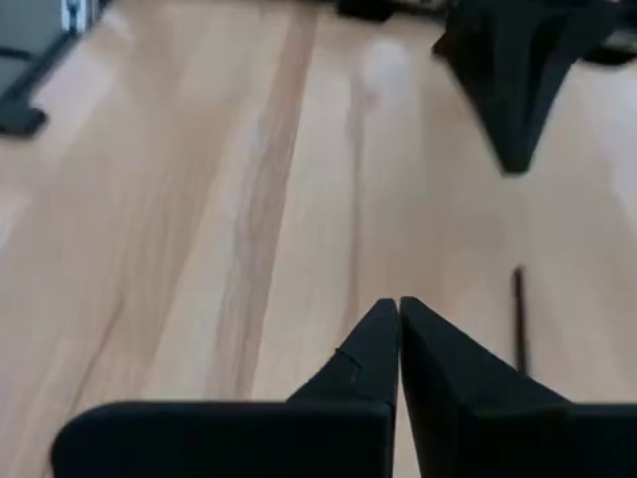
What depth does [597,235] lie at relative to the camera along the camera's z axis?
0.875ft

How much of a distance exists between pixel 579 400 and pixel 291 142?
23.0cm

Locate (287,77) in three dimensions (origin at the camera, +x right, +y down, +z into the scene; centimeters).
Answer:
(-2.4, -13.0, 35.0)

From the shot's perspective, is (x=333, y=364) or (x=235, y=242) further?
(x=235, y=242)

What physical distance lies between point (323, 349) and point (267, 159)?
137 millimetres

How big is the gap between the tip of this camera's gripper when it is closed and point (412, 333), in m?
0.025

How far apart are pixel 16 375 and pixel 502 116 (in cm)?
24.7

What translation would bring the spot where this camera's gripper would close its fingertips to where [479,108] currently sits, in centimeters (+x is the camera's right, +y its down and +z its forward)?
(6.0, -8.3, 9.8)

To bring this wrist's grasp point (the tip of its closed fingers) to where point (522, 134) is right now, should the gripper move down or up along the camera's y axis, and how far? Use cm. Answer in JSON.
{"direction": "up", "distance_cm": 6.8}

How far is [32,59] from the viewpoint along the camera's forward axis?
34.6cm

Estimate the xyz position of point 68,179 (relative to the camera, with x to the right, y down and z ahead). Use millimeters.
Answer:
(-149, -35, 270)

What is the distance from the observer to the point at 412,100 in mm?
343

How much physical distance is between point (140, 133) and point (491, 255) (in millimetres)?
242

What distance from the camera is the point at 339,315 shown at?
22.3cm

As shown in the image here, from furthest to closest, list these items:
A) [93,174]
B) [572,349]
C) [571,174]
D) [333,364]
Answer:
[571,174]
[93,174]
[572,349]
[333,364]

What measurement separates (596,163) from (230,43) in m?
0.313

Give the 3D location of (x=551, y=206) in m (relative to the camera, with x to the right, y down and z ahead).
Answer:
(0.158, -0.022, 0.280)

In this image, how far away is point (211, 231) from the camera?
252mm

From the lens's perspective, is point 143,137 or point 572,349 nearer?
point 572,349

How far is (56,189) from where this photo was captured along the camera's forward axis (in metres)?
0.265

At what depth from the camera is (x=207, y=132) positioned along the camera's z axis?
304 mm

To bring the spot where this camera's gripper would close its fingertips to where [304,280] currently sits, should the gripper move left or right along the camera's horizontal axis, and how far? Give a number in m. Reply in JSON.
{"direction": "left", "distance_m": 0.026}

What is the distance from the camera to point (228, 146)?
29.6cm

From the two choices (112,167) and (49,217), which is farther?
(112,167)

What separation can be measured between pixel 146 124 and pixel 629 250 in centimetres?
33.1

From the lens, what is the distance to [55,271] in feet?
0.758

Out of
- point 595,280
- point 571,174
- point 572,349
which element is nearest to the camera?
point 572,349
